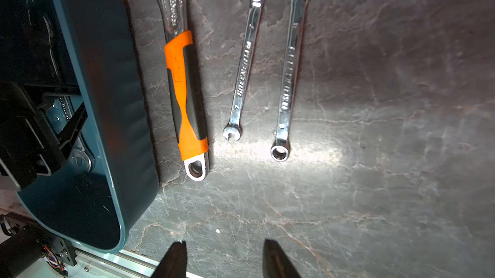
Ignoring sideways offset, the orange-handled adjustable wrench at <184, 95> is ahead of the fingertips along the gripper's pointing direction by 102 mm.
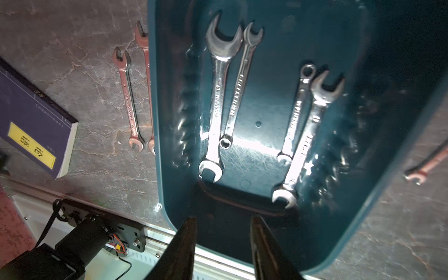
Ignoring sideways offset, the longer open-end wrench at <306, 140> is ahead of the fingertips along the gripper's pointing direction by 82 mm.
